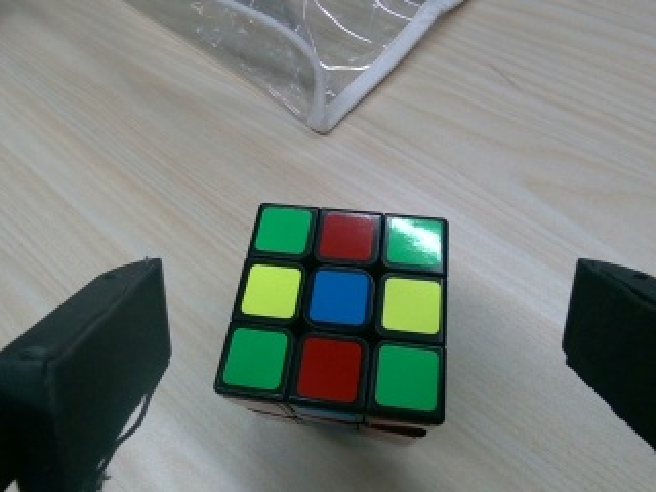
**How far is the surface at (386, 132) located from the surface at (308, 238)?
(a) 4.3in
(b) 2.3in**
a

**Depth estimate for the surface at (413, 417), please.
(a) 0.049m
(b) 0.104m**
b

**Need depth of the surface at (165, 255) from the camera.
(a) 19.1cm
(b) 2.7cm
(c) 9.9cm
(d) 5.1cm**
a

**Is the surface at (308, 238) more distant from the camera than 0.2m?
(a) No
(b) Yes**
a

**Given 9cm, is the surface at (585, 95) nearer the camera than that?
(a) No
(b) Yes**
a

